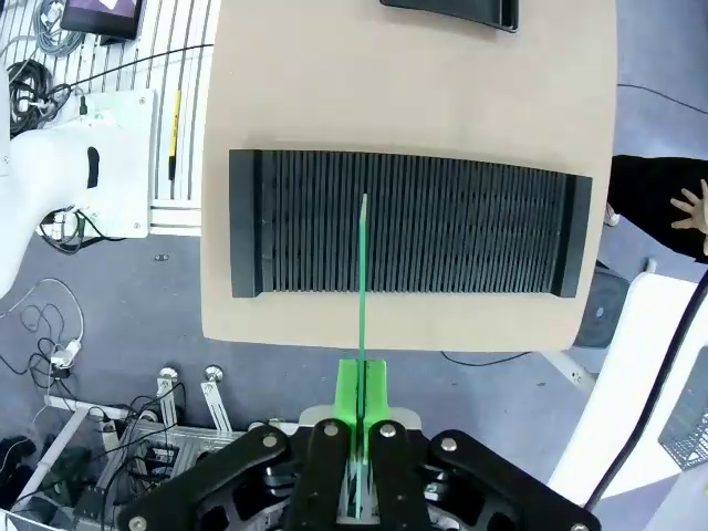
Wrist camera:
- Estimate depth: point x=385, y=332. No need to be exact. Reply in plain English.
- Depth: 56 cm.
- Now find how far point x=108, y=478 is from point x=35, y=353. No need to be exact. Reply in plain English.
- ~77 cm
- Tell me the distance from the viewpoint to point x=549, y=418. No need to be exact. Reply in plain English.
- Looks like 180 cm.
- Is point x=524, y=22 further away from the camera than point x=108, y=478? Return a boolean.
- False
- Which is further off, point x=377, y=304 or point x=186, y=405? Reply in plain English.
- Point x=186, y=405 lies farther out.
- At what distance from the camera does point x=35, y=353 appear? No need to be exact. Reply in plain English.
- I'd say 144 cm.
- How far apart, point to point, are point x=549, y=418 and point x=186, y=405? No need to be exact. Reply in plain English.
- About 178 cm apart.
